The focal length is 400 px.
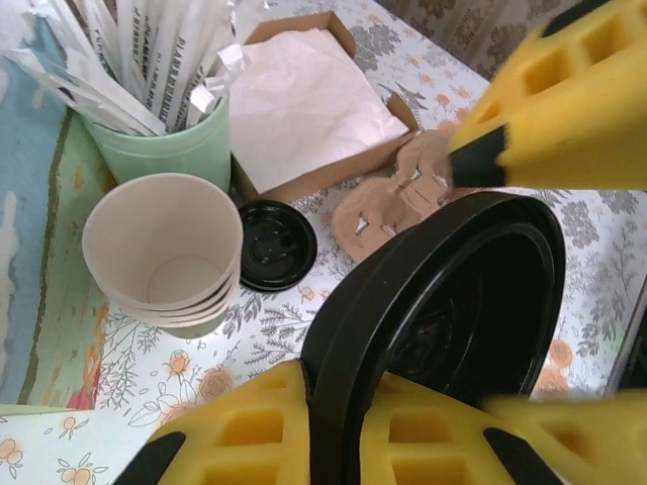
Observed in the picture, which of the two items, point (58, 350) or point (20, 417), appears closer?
point (58, 350)

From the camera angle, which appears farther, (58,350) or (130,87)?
(130,87)

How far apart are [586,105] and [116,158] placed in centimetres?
28.5

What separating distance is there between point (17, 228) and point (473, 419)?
0.793 feet

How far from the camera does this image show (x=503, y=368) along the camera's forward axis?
5.13 inches

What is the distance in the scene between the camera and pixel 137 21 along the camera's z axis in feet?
0.886

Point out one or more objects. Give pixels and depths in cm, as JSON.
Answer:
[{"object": "cardboard box", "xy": [324, 172], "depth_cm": 40.8}, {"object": "pale-green cup", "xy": [167, 152], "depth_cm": 27.3}, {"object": "spare lid", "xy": [273, 243], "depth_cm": 39.1}]

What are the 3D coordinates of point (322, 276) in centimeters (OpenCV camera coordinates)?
(-0.4, 3.4, 40.8)

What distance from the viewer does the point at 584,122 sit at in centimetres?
7.9

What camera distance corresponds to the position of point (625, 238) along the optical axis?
0.513 m

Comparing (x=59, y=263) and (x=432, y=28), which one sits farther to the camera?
(x=432, y=28)

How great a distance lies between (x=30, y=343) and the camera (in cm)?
22.1

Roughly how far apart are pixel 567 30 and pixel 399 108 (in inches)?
15.35

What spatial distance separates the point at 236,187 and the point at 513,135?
1.159 ft

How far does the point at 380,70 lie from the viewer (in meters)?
0.556

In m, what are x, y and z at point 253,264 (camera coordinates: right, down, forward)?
(-0.070, 0.020, 0.374)

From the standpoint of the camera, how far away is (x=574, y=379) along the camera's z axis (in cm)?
41.6

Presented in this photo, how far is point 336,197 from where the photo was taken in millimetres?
452
